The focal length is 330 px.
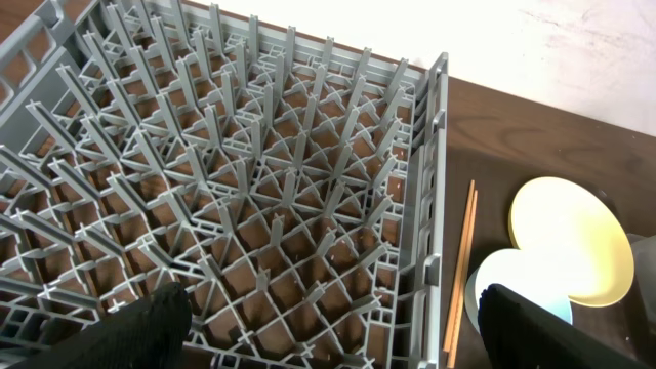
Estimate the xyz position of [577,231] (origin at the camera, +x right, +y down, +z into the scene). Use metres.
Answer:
(0.361, 0.067, 0.481)

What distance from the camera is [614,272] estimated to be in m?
0.46

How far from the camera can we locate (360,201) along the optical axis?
1.421ft

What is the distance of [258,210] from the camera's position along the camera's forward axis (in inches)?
15.70

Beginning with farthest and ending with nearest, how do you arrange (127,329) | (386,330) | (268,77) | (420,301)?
(268,77)
(386,330)
(420,301)
(127,329)

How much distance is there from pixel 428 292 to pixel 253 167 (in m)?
0.25

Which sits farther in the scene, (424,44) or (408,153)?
(424,44)

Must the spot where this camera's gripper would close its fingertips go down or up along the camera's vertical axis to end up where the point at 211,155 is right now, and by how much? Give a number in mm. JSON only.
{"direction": "up", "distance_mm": 72}

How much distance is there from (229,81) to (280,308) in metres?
0.28

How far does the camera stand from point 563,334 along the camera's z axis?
6.3cm

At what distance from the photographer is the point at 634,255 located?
48.3 cm

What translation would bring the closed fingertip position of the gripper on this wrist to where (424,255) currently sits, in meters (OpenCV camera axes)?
(0.099, 0.040, 0.252)

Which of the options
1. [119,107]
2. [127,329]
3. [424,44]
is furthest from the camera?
[424,44]

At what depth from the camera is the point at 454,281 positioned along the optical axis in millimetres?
417

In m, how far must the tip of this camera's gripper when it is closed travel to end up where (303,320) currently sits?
0.29

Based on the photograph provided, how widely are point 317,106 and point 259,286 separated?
0.867 feet

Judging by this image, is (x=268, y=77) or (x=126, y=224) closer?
(x=126, y=224)

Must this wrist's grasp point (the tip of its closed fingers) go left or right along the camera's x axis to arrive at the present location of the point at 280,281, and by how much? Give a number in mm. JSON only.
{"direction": "left", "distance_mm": 55}

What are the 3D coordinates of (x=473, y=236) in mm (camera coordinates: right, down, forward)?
(193, 69, 451)

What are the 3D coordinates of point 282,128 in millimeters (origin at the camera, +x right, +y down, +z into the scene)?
(-67, -79, 465)

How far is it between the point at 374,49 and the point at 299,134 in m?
0.24

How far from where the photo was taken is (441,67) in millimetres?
456

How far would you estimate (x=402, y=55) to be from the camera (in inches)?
22.42

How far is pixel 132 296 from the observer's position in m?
0.34

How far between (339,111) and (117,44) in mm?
324

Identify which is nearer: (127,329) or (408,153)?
(127,329)

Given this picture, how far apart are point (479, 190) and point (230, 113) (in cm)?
37.0
